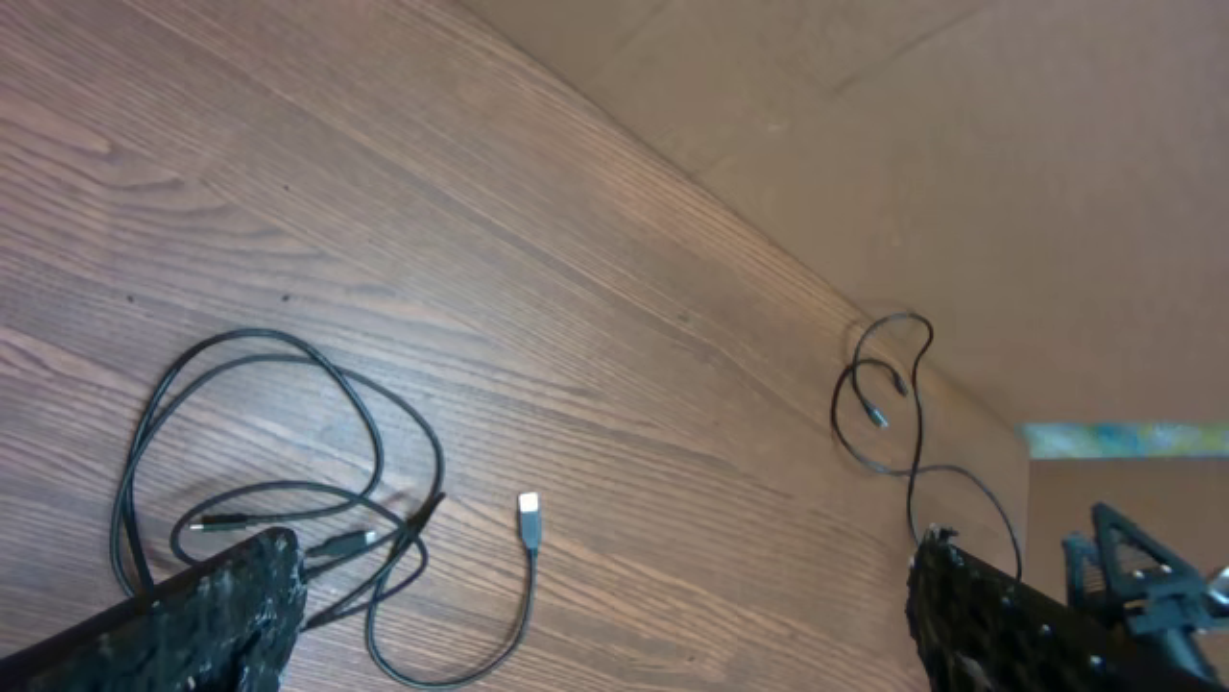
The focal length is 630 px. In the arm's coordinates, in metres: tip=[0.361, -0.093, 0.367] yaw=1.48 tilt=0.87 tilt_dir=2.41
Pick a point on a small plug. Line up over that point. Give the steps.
Small plug: pixel (530, 508)
Where the gripper would land: (276, 493)
Error right in the image ≈ 0.178 m
Error up in the image ≈ -0.013 m
Image right, in the arm's axes = (cos(yaw), sin(yaw)) = (cos(1.48), sin(1.48)) = (0.091, 0.996)
Image up, in the arm's axes = (-sin(yaw), cos(yaw)) = (-0.996, 0.091)
Move = error right · image right + error up · image up = 0.178 · (0.091, 0.996) + (-0.013) · (-0.996, 0.091) = (0.029, 0.176) m
Goal = tip + move = (0.361, -0.093) + (0.029, 0.176) = (0.390, 0.083) m
Distance to move = √(0.029² + 0.176²) = 0.178 m
Lined up already (within 0.02 m)? 0.178 ≥ 0.02, so no
